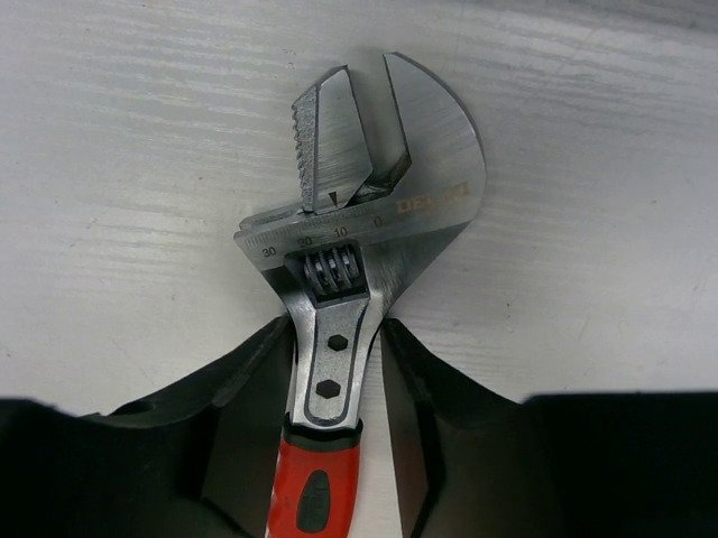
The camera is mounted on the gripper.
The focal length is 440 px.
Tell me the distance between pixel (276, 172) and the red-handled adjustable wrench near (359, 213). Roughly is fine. distance from pixel (276, 172) to the red-handled adjustable wrench near (359, 213) is roughly 1 inch
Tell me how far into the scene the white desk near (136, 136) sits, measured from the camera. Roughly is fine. Seen from the camera, the white desk near (136, 136) lies at a depth of 5 inches.
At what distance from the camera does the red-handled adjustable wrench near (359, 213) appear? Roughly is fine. In camera coordinates, the red-handled adjustable wrench near (359, 213) has a depth of 5 inches.
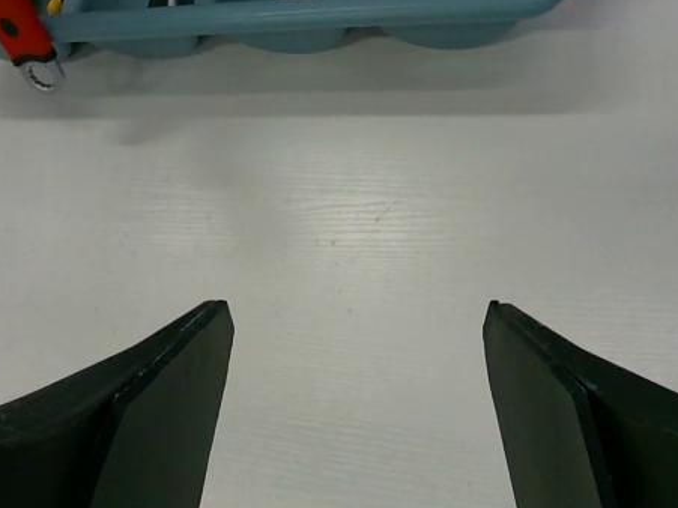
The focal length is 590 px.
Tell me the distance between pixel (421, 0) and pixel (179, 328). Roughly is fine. distance from pixel (421, 0) to pixel (179, 328) is roughly 11 inches
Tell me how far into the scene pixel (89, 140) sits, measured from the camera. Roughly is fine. Seen from the camera, pixel (89, 140) lies at a depth of 20 inches.
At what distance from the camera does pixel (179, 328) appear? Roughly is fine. In camera coordinates, pixel (179, 328) has a depth of 5 inches.
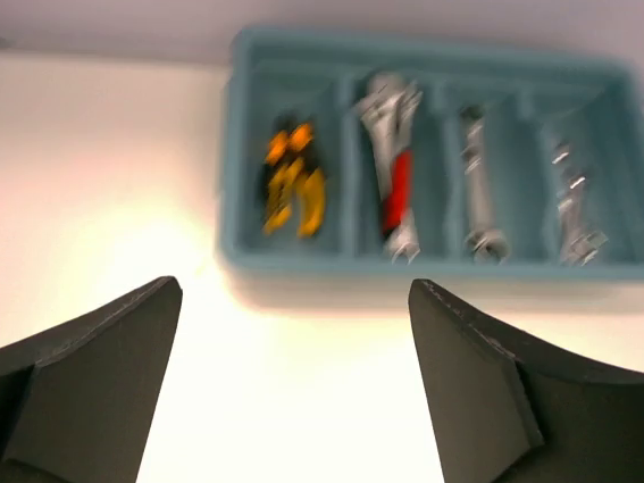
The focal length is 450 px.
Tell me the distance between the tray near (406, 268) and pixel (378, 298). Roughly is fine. distance from the tray near (406, 268) to pixel (378, 298) is roughly 4 inches
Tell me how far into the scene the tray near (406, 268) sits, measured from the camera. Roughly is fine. Seen from the camera, the tray near (406, 268) lies at a depth of 17 inches.
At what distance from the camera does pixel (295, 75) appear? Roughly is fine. In camera coordinates, pixel (295, 75) has a depth of 22 inches.
